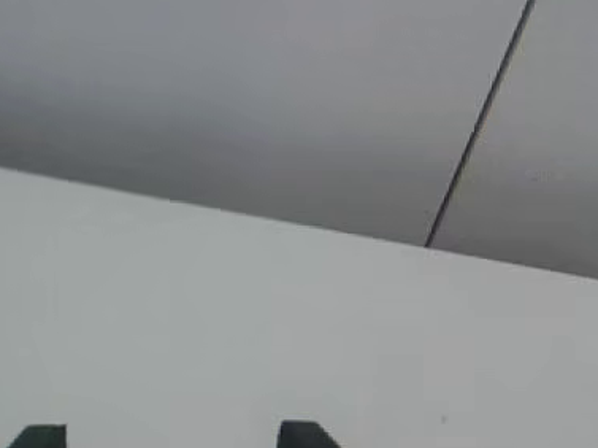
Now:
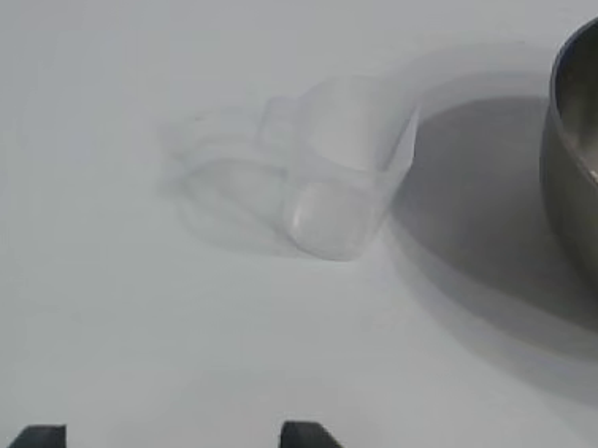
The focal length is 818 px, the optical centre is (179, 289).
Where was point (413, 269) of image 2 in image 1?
out of view
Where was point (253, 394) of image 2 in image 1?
out of view
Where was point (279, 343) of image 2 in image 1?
out of view
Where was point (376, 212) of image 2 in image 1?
out of view
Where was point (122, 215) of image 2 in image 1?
out of view
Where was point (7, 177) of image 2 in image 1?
out of view
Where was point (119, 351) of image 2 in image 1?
out of view
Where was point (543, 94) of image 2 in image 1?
out of view
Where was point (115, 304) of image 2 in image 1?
out of view
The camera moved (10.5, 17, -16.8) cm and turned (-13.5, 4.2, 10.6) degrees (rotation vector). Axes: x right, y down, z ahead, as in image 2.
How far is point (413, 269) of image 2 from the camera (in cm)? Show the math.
Match in image 1: out of view, so can't triangulate
Depth by eye ≈ 44.6 cm
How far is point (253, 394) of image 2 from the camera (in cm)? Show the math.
Match in image 1: out of view, so can't triangulate
Depth by eye ≈ 40.0 cm
